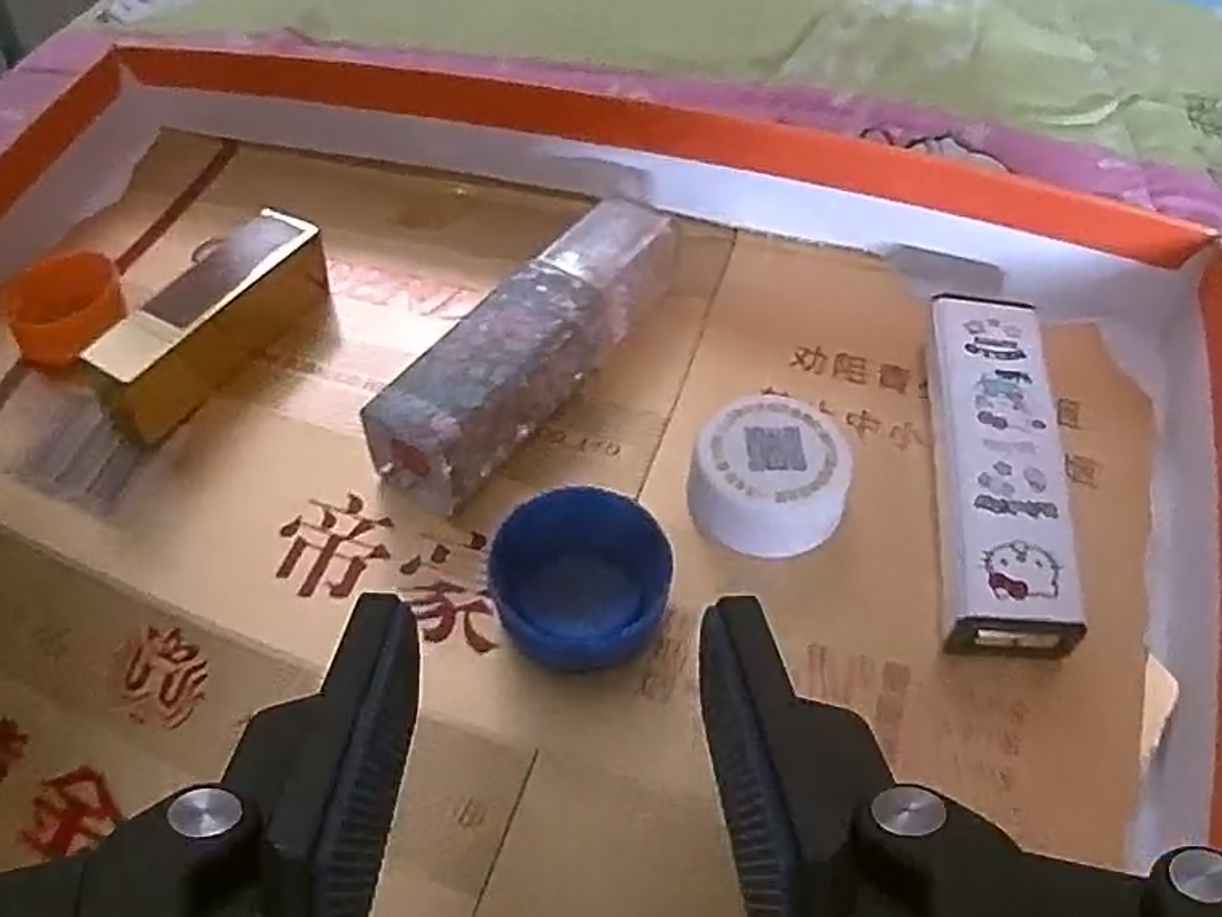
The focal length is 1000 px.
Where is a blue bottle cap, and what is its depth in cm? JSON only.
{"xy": [580, 567], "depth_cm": 16.8}
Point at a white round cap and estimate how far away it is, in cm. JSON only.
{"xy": [766, 466], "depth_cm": 17.3}
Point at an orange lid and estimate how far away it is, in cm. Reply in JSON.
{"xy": [53, 305], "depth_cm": 21.7}
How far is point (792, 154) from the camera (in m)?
0.214
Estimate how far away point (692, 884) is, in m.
0.139
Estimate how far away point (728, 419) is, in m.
0.181
